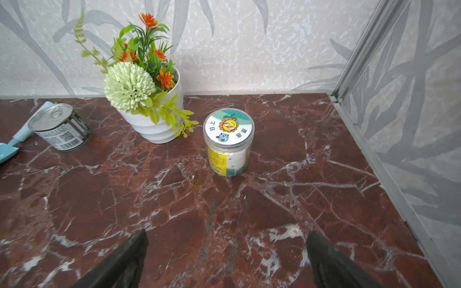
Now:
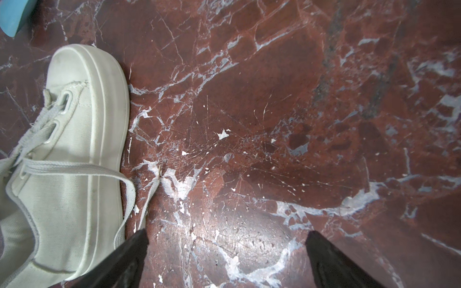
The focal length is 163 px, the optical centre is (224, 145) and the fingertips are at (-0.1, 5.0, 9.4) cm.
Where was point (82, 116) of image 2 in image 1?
out of view
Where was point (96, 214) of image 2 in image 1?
out of view
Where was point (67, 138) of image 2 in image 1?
out of view
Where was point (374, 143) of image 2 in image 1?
out of view
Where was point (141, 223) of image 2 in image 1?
out of view
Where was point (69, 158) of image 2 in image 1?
out of view
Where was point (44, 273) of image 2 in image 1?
out of view
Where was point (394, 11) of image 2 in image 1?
[237, 207]
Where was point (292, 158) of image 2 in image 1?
out of view
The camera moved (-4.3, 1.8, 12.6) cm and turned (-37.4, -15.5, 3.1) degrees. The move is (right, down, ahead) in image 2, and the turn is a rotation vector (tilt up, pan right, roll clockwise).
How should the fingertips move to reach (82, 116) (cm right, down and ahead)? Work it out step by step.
In image 1: out of view, so can't triangulate
Depth by eye: about 17.1 cm
Right of the camera: about -15.0 cm
Down from the camera: about -2.9 cm
From the fingertips = (right, down, depth) - fingertips = (-15.0, -2.9, 17.1) - (-0.1, 5.0, 9.4) = (-14.9, -7.9, 7.7) cm
Is that point where the fingertips would close? no
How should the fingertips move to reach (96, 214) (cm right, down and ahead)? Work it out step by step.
In image 1: out of view, so can't triangulate
Depth by eye: about 17.9 cm
Right of the camera: about -14.1 cm
Down from the camera: about 7.2 cm
From the fingertips = (right, down, depth) - fingertips = (-14.1, 7.2, 17.9) - (-0.1, 5.0, 9.4) = (-14.0, 2.2, 8.5) cm
Is that point where the fingertips would close? no
